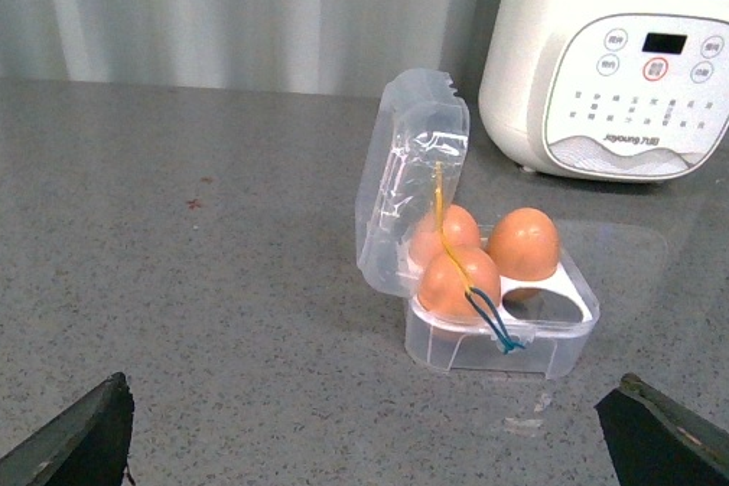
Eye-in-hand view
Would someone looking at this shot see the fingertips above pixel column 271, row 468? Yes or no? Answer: yes
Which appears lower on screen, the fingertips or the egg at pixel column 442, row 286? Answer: the fingertips
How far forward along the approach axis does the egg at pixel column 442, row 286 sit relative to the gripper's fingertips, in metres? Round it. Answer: about 0.17 m
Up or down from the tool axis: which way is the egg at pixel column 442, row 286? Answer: down
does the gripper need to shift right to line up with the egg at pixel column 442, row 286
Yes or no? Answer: yes
